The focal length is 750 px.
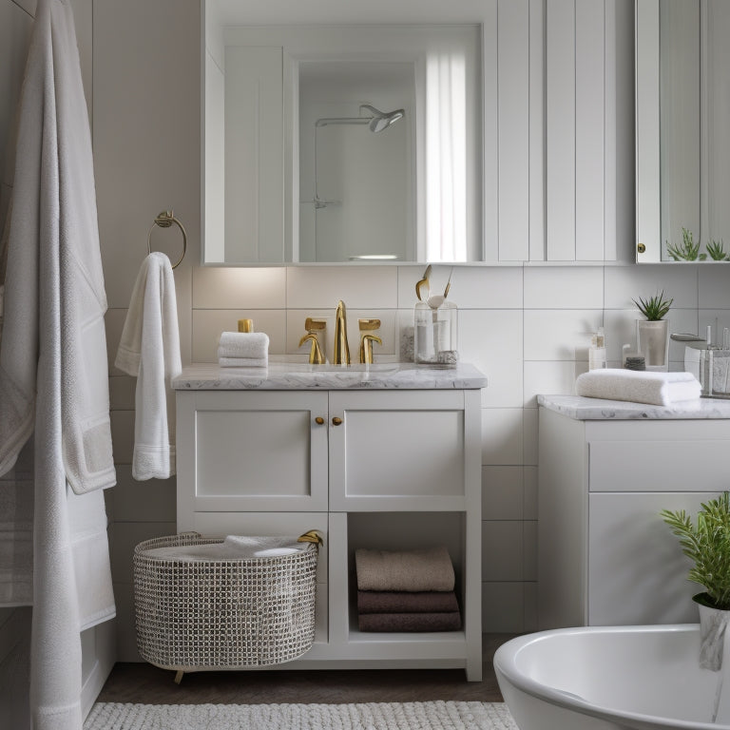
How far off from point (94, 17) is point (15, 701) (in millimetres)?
1962

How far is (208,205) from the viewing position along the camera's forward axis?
229 cm

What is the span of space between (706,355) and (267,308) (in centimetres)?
133

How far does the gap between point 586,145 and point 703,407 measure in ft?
3.02

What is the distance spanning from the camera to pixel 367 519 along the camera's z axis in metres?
2.42

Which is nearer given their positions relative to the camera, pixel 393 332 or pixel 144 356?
pixel 144 356

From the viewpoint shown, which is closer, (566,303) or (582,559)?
(582,559)

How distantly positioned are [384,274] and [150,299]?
2.49ft

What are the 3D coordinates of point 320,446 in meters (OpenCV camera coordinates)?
(-0.12, 0.22, 2.00)

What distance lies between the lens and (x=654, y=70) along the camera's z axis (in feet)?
7.62

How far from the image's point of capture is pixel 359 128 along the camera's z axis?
234 cm

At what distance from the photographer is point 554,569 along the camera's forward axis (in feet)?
7.32

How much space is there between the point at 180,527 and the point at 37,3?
1.33 metres

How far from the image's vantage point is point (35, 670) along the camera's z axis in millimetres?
1512

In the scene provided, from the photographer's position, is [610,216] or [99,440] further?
[610,216]

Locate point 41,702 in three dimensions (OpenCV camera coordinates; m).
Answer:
(-0.65, 0.68, 1.51)

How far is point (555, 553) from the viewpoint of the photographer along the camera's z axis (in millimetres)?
2221

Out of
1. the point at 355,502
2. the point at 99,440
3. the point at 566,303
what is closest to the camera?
the point at 99,440

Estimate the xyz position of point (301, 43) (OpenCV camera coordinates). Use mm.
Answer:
(-196, -998, 2332)

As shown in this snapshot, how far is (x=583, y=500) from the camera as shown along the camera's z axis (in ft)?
6.26

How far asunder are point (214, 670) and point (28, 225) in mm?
1240

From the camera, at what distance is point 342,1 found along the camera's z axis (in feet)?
7.65

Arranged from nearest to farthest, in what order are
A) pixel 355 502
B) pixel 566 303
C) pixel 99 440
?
pixel 99 440 < pixel 355 502 < pixel 566 303
